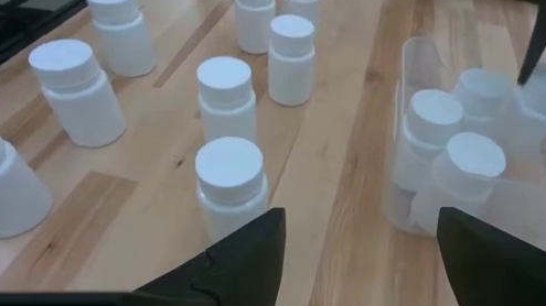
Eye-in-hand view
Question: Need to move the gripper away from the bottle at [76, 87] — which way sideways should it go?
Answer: right

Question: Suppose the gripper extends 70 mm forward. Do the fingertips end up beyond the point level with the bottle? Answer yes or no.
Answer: no

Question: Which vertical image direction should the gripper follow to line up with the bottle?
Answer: up

